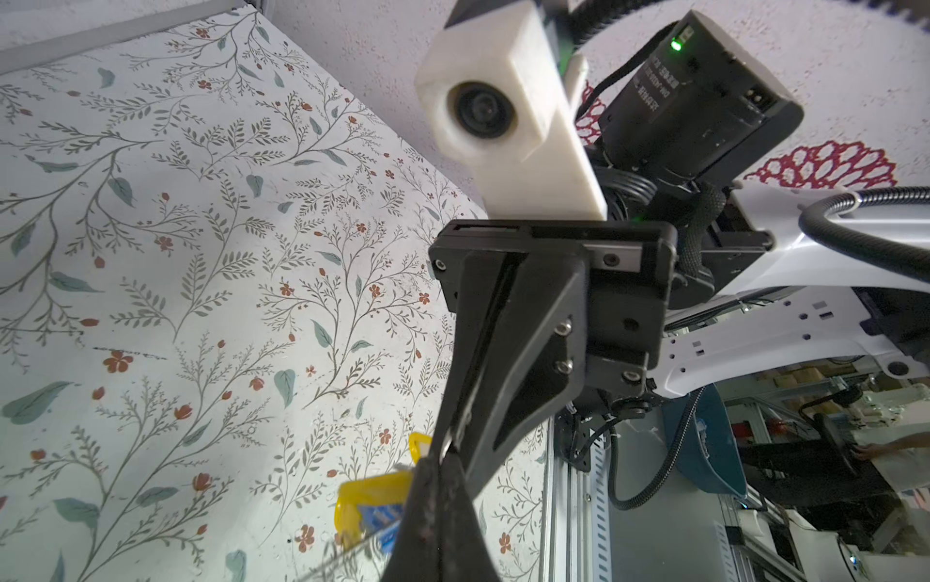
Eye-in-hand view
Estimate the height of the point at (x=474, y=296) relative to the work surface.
259 millimetres.
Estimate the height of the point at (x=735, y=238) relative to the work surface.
317 millimetres.
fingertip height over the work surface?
257 millimetres.
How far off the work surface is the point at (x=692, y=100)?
341 millimetres.
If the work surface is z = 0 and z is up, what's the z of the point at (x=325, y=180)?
0 millimetres.
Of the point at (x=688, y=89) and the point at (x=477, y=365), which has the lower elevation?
The point at (x=477, y=365).
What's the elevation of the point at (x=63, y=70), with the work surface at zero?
0 millimetres.
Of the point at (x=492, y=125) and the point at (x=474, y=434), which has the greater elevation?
The point at (x=492, y=125).
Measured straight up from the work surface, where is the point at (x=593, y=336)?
272 millimetres.
